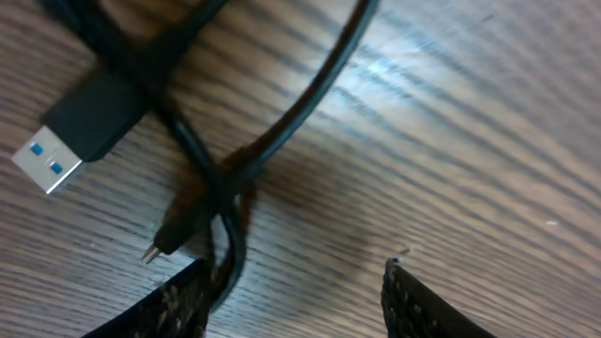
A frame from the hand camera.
For the TCP to aim directly at the USB plug at pixel 44,158, the required in-plane correction is 6.1 cm left and 4.3 cm up.
